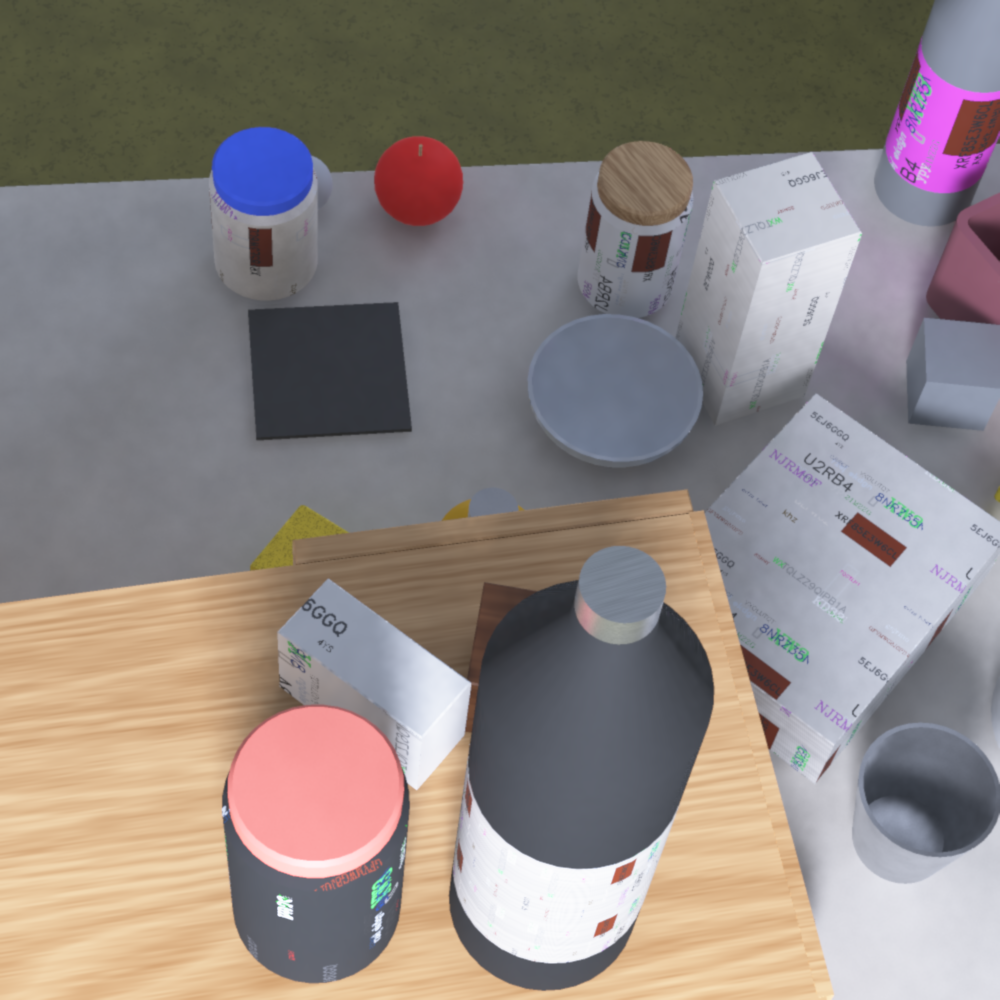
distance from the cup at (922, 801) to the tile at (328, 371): 50 cm
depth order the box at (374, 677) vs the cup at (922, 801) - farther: the cup
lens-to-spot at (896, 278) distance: 159 cm
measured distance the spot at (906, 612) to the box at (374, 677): 50 cm
